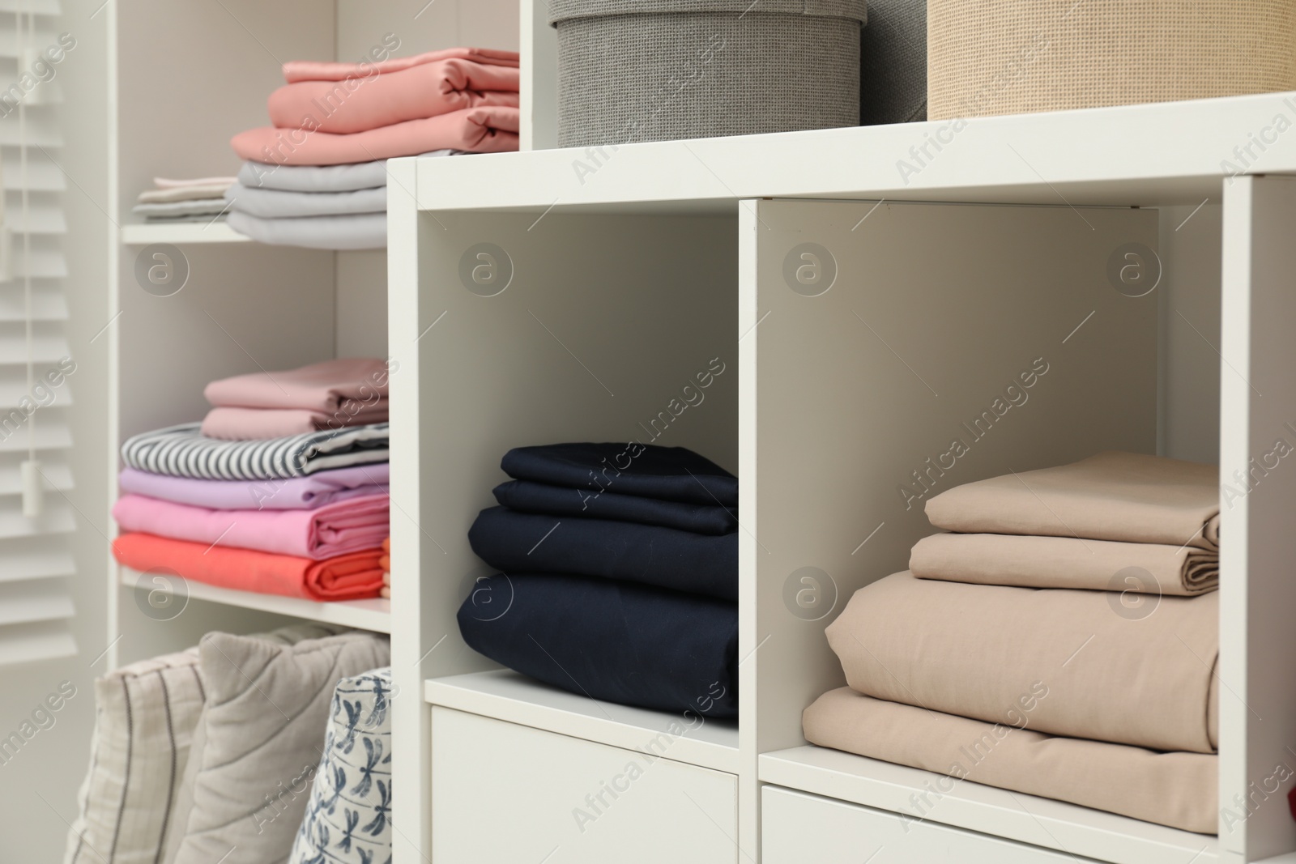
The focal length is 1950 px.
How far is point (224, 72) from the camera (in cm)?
240.1
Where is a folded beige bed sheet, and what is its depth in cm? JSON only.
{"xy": [1021, 760], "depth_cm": 131.6}
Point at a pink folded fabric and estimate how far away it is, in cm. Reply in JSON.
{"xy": [388, 138], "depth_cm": 206.1}
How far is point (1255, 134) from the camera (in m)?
1.192
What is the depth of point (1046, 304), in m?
1.563
